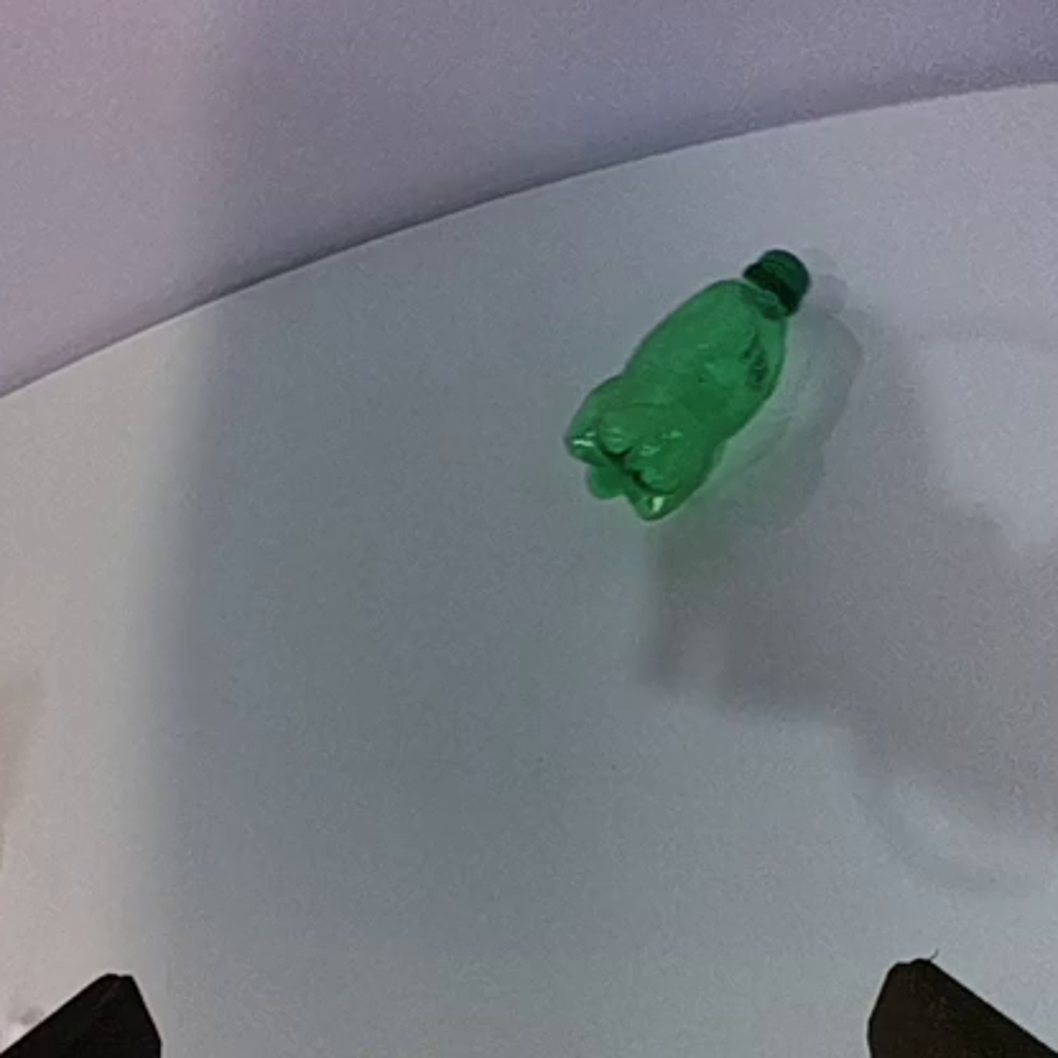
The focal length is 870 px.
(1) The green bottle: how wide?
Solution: 6 centimetres.
